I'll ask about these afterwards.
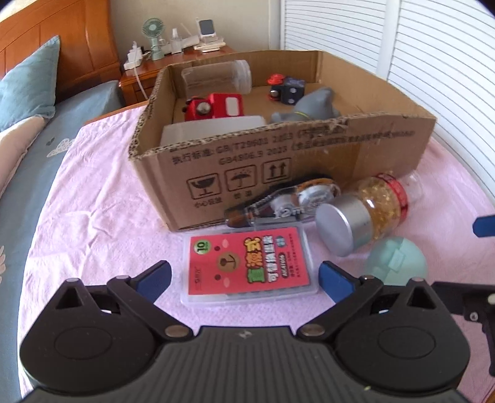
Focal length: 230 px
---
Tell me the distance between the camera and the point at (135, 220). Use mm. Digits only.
186

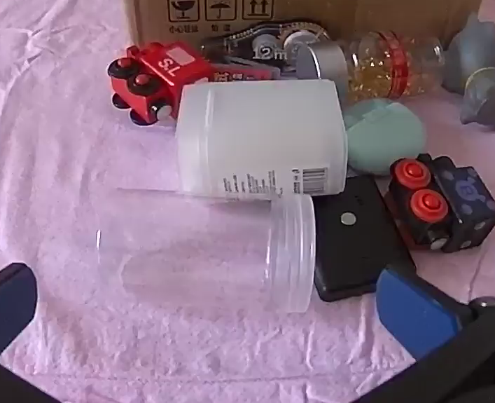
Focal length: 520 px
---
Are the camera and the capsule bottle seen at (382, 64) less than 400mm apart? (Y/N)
Y.

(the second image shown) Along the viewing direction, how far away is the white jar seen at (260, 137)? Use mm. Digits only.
245

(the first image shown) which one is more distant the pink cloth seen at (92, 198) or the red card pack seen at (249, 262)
pink cloth

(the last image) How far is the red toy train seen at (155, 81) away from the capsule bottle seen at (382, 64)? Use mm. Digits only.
138

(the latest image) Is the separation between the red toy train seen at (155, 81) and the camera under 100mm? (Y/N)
N.

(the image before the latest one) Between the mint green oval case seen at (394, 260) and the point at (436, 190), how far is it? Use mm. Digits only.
142

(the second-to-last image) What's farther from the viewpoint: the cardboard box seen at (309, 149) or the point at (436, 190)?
point at (436, 190)

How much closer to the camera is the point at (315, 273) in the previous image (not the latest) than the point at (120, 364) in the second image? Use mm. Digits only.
72

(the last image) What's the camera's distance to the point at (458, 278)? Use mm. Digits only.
254

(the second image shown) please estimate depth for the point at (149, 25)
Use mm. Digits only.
324

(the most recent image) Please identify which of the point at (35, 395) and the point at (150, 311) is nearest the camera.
point at (35, 395)

